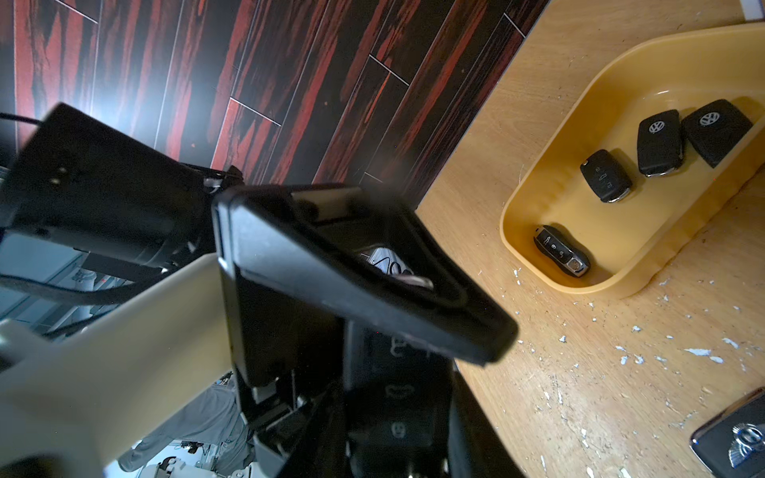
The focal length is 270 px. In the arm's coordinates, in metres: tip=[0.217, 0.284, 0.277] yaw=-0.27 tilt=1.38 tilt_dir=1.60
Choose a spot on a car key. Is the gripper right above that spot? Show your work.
Car key: at (395, 389)
Going straight down, the gripper lands at: (682, 456)
Error right in the image ~ 0.017 m, ignoring height (the point only appears left of the landing spot because of the viewpoint)
Error up in the image ~ -0.006 m, ignoring height (the point only appears above the landing spot because of the viewpoint)
Image right, in the arm's axes = (cos(yaw), sin(yaw)) = (cos(-0.27), sin(-0.27)) = (0.964, -0.267)
Image up, in the arm's axes = (-sin(yaw), cos(yaw)) = (0.267, 0.964)
Move = error right * image right + error up * image up = 0.017 * (0.964, -0.267) + (-0.006) * (0.267, 0.964) = (0.015, -0.010) m
Target = tip + move = (0.217, 0.284) + (0.015, -0.010) = (0.232, 0.274) m
Distance to move = sqrt(0.015**2 + (-0.010)**2) = 0.018 m
Lined up (within 0.02 m)? 0.018 < 0.02, so yes
